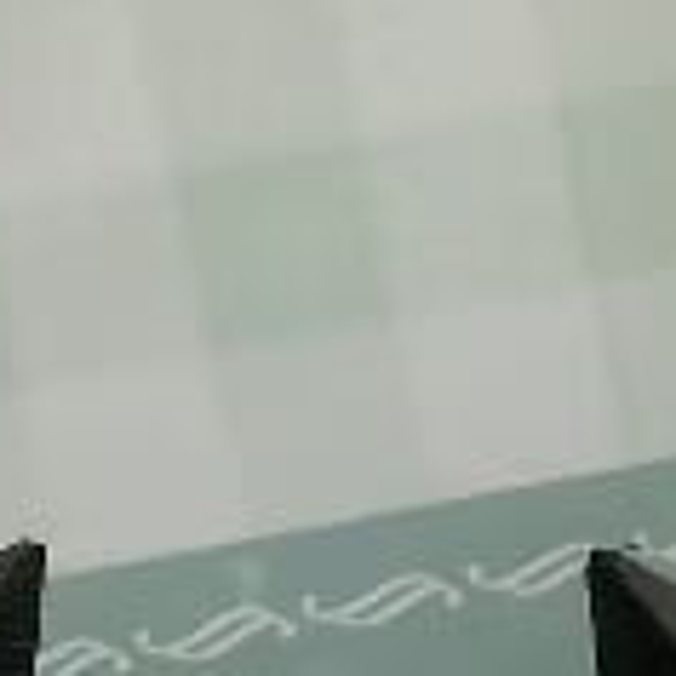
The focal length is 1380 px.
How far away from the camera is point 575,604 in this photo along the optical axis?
288mm

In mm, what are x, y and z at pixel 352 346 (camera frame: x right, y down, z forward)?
(3, 2, 286)

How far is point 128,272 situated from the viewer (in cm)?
28.5

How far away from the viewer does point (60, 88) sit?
284mm

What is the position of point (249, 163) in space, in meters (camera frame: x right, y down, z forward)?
(-0.018, -0.036, 0.285)

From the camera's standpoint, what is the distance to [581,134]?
28.6cm

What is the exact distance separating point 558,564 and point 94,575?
97 mm

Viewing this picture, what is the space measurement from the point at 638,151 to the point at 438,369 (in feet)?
0.201

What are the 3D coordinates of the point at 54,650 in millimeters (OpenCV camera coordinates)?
(-59, 66, 287)

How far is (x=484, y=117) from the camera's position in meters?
0.286

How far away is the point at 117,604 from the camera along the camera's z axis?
287mm

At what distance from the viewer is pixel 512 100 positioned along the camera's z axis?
0.286 m

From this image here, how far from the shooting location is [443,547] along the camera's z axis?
0.287 metres

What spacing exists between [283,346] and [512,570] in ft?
0.220

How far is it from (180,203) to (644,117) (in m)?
0.098

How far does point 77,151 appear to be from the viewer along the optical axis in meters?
0.285

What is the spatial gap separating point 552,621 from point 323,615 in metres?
0.048

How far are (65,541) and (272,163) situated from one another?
3.53 inches
